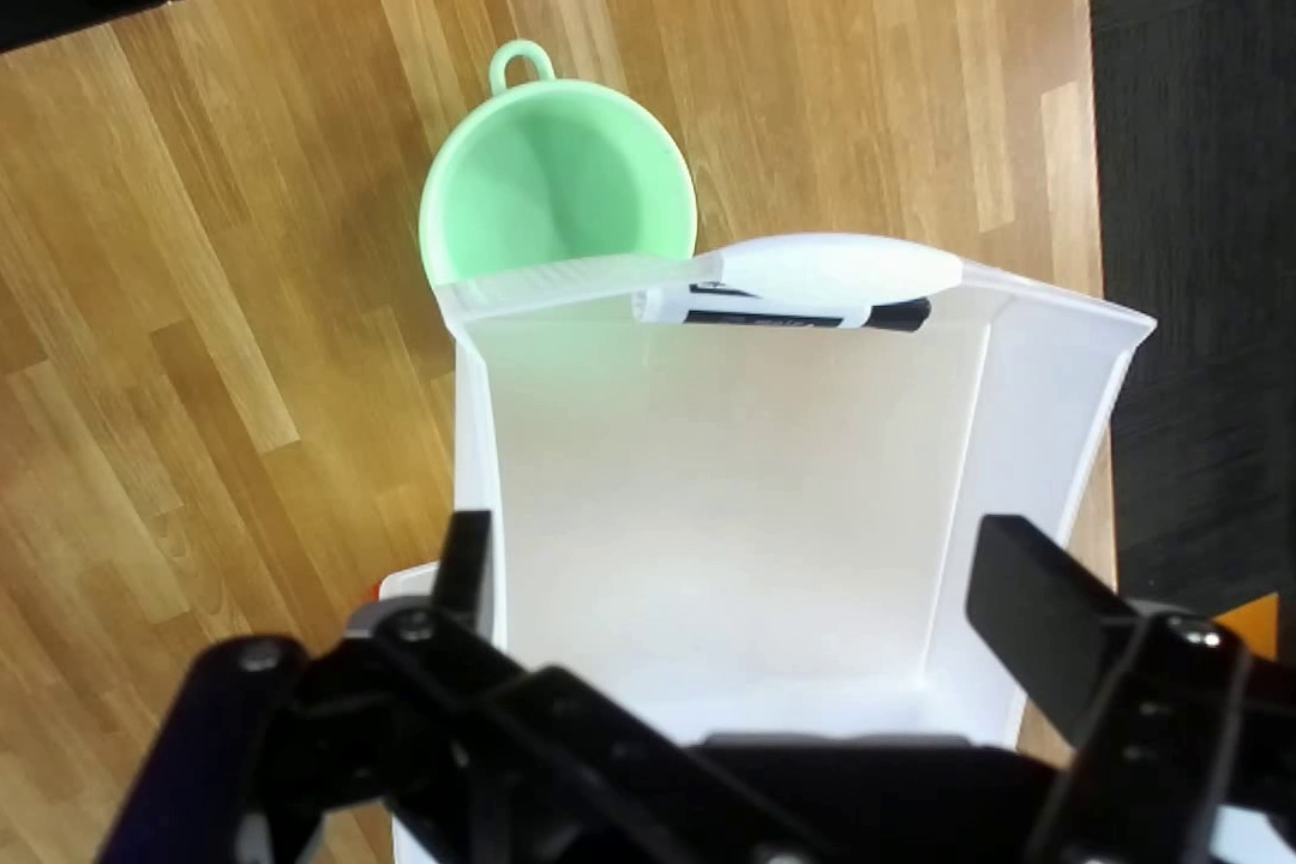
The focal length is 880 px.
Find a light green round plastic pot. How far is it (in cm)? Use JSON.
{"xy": [558, 184], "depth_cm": 52.6}
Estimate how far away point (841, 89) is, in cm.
55.2
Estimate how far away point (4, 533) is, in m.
0.526
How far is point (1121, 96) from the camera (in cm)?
143.9
